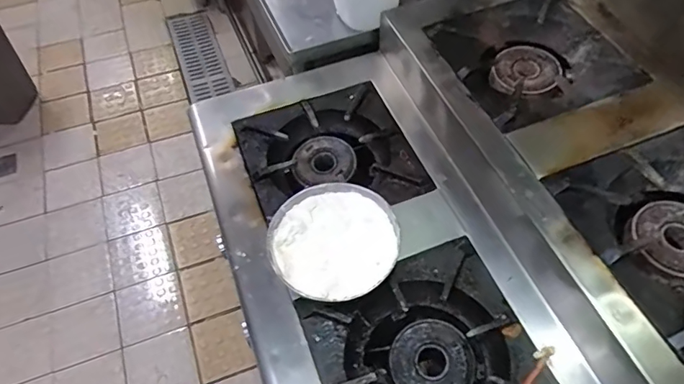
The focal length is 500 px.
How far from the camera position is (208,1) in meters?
2.430

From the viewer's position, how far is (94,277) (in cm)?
164.7

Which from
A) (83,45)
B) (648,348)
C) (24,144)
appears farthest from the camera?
(83,45)

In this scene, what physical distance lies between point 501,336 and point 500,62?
51.9 centimetres

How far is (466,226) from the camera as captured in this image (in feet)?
2.719

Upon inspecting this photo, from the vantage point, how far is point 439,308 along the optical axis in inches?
31.28

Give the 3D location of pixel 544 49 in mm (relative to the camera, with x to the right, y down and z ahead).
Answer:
(394, -276, 964)

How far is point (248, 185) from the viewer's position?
877mm

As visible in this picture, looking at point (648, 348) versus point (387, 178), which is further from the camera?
point (387, 178)

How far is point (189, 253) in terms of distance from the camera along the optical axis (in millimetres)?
1732

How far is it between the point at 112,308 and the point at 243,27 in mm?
1374

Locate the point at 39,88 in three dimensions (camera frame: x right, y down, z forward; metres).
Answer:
(-1.230, -0.424, 2.019)

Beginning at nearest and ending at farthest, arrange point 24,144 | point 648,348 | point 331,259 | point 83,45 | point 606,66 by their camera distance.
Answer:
point 648,348
point 331,259
point 606,66
point 24,144
point 83,45

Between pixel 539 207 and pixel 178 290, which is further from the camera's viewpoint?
pixel 178 290

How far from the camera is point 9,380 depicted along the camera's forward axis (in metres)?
1.438

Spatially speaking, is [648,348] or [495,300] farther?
[495,300]

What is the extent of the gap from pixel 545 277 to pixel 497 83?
0.372 metres

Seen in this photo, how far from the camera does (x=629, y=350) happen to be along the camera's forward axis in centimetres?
63.2

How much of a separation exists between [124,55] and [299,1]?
4.628 feet

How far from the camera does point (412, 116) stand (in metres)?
0.951

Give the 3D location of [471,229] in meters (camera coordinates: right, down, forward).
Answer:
(0.216, 0.062, 0.828)

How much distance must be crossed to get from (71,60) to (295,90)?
66.34 inches

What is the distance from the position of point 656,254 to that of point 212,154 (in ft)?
2.475
